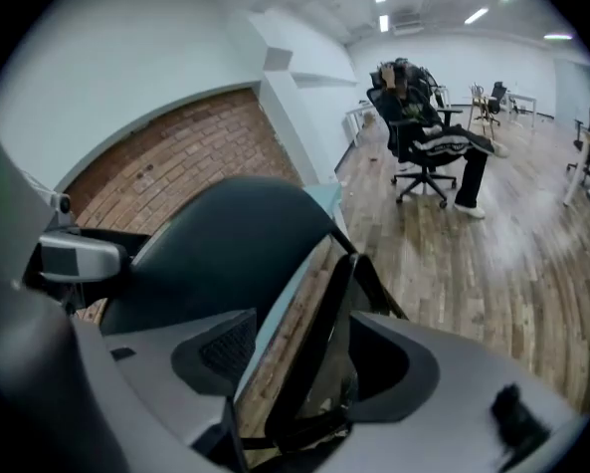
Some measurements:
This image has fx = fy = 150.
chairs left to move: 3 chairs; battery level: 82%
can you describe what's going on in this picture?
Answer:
it's a fisheye view of a bright office-like room with white walls, a brick section and a wood-look floor. someone is sitting in a black swivel chair with a hand raised to their head, and there are more chairs and tables further back. grey and black parts of the gripper or robot fill the foreground.
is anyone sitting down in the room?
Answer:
yes, someone is sitting in a swivel chair.
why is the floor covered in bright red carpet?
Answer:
it's not, the floor is wood-look planks.
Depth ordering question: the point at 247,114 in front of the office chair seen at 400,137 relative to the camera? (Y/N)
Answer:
N.
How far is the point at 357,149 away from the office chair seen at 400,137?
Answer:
215.0 cm.
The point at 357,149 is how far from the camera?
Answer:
269.6 cm.
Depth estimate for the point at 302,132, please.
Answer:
128.6 cm.
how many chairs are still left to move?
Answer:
there are 3 chairs left to move.
